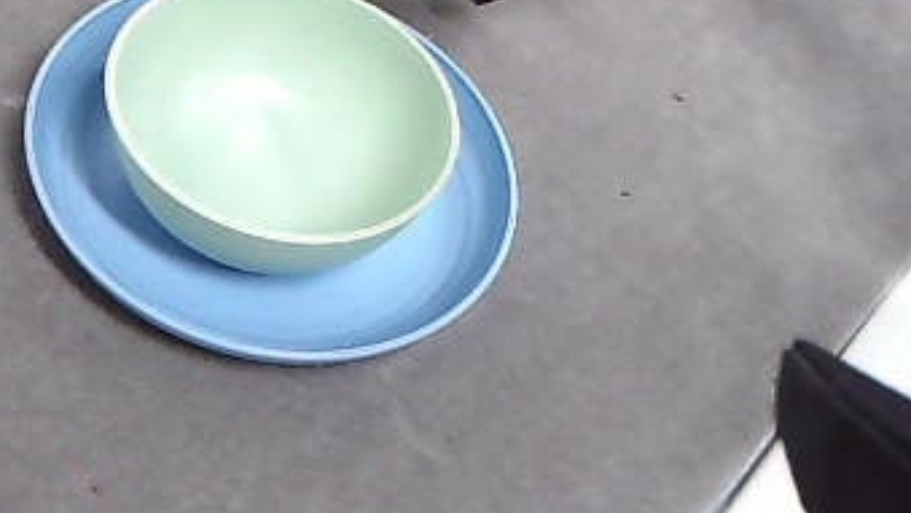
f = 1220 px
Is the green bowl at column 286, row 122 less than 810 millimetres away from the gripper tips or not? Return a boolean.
true
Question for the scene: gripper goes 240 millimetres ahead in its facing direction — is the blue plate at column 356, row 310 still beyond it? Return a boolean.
true
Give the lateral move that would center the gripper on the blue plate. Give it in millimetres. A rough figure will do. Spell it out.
right eight millimetres
